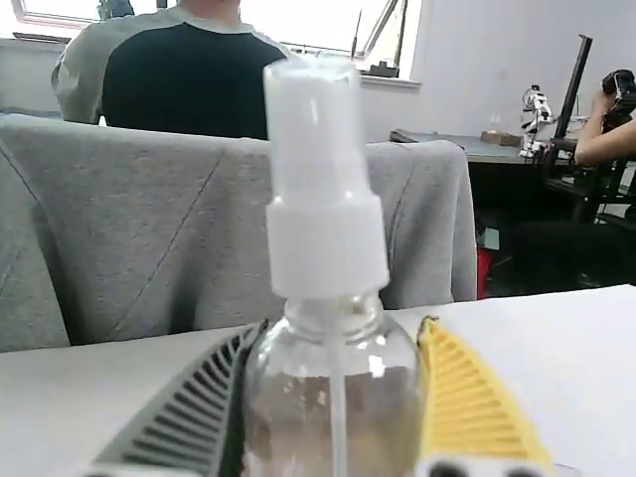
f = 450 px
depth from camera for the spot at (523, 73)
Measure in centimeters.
Around 280.1 cm
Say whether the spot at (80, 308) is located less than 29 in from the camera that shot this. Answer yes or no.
Yes
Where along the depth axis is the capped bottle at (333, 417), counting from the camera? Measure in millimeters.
Around 95 mm
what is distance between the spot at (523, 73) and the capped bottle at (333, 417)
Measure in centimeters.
Around 317.1 cm
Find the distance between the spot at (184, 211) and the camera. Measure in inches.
Around 17.0 in
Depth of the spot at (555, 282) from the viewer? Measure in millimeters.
Around 1634 mm
